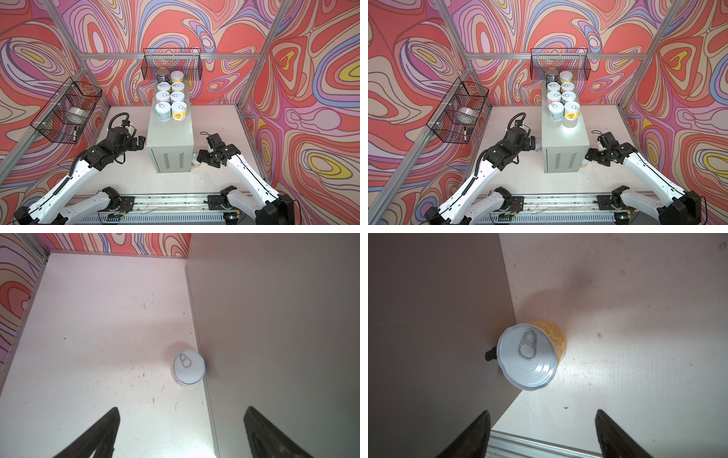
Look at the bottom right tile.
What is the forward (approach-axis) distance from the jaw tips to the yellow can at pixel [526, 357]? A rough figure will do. 6 cm
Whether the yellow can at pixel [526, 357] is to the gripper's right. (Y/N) N
